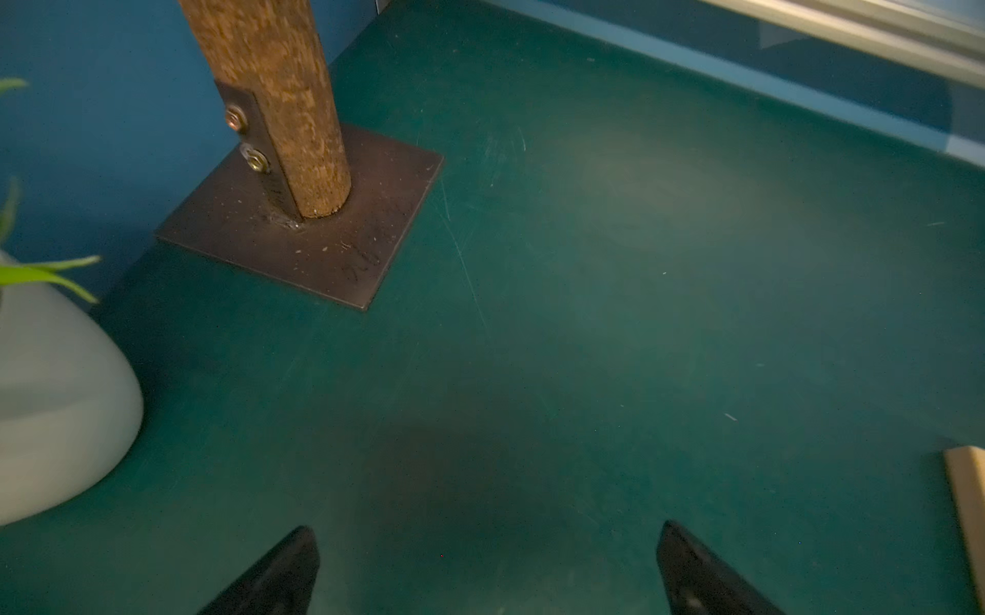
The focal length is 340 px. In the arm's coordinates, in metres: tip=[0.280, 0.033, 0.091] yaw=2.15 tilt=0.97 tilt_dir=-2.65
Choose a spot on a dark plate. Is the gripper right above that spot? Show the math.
Dark plate: at (329, 249)
Where the gripper would land: (470, 508)
Offset right in the picture: about -0.092 m
Offset up in the picture: about 0.135 m
Picture right, in the arm's axes = (cos(yaw), sin(yaw)) = (cos(2.15), sin(2.15)) = (-0.547, 0.837)
Picture up, in the arm's axes = (-sin(yaw), cos(yaw)) = (-0.837, -0.547)
Move = offset right * picture right + offset up * picture up = -0.092 * (-0.547, 0.837) + 0.135 * (-0.837, -0.547) = (-0.063, -0.151) m
New position = tip + move = (0.280, 0.033) + (-0.063, -0.151) = (0.217, -0.118) m
Length of the move = sqrt((-0.063)^2 + (-0.151)^2) = 0.164 m
Lined up (within 0.02 m)? 0.164 >= 0.02, so no
